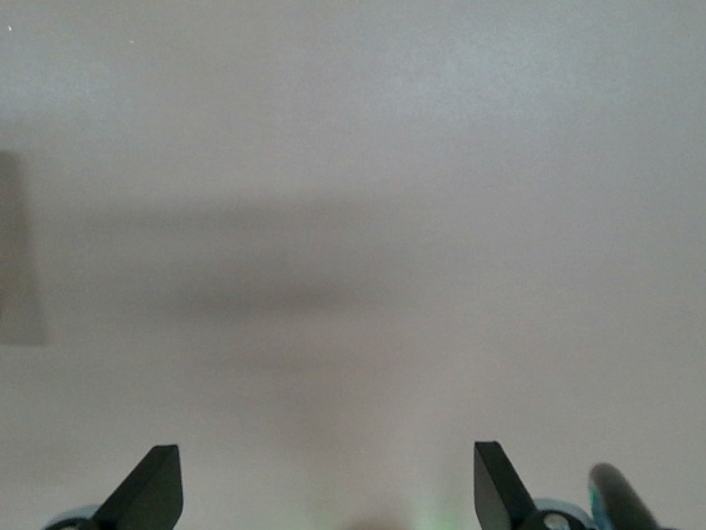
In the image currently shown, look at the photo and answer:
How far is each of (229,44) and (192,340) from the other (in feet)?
1.174

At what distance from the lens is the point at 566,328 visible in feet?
1.958

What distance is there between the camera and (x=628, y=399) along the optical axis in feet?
2.016

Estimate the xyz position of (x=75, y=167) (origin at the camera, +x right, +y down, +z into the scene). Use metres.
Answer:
(-0.329, -0.115, 0.592)

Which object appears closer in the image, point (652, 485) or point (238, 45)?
point (238, 45)

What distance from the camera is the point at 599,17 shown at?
1.660 feet

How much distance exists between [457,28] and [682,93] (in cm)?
24.8

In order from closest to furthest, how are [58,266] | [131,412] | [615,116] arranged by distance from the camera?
[615,116], [58,266], [131,412]

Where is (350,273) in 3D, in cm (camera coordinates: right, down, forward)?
(-0.3, 1.0, 60.0)

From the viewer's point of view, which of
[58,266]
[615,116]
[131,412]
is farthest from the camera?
[131,412]

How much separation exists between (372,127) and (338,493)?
48.9cm

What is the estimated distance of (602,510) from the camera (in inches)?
4.69

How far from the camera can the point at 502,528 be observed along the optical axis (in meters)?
0.121

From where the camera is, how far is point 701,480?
2.089 feet

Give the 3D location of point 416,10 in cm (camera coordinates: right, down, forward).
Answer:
(6.6, -26.5, 51.8)

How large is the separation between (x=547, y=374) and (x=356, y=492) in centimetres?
30.4

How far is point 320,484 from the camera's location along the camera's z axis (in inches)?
26.95

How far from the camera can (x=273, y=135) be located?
1.851 ft

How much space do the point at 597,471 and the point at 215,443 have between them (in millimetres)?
614

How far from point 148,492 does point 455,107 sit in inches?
19.75

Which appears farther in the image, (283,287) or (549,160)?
(283,287)

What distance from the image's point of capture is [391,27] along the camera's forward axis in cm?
52.5

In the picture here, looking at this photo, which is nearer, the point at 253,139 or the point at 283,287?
the point at 253,139
